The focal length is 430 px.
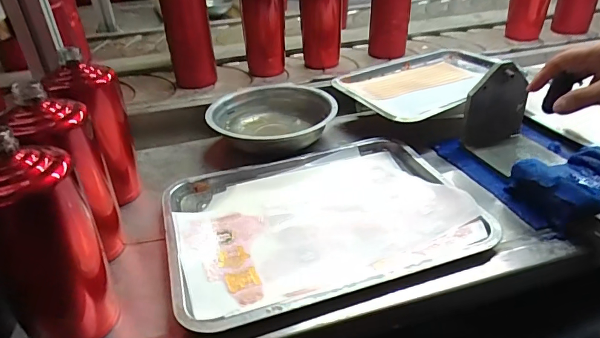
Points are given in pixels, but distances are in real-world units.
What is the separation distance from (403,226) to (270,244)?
152mm

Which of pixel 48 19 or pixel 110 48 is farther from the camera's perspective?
pixel 110 48

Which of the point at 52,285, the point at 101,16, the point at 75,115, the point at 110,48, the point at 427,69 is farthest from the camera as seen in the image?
the point at 101,16

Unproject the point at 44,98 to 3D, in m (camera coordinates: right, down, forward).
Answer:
(-0.240, -0.066, 0.400)

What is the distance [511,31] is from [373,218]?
29.42 inches

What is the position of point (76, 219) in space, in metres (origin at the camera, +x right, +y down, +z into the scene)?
(-0.186, 0.042, 0.355)

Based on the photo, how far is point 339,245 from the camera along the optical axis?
46.8 cm

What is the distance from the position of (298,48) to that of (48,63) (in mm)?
561

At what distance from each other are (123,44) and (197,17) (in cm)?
48.0

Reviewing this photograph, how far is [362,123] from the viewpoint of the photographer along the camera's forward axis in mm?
763

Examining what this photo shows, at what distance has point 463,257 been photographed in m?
0.43

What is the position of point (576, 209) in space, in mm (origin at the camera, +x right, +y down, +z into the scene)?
(294, 43, 452)

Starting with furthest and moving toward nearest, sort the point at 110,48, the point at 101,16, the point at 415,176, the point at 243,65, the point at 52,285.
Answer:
the point at 101,16 → the point at 110,48 → the point at 243,65 → the point at 415,176 → the point at 52,285

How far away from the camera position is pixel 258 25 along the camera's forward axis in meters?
0.88

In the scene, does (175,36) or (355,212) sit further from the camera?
(175,36)

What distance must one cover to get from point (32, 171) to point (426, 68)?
0.68m

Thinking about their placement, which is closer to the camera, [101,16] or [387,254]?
[387,254]

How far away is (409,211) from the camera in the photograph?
0.51 metres

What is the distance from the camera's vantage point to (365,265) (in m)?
0.43

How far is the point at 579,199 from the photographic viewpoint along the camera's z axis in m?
0.45

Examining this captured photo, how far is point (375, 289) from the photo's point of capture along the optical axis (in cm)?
40.1

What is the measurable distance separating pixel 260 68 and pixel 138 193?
525 millimetres

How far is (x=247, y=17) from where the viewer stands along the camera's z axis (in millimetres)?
852
